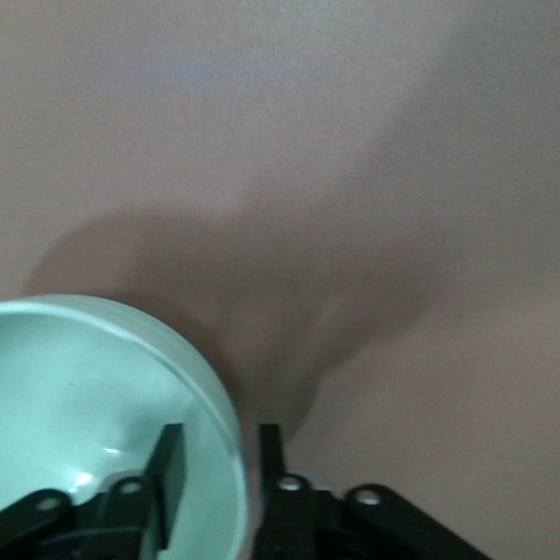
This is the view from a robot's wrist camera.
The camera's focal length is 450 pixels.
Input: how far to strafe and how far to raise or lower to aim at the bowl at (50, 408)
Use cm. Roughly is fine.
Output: left 7 and up 0
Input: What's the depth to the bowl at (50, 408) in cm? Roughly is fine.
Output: 19
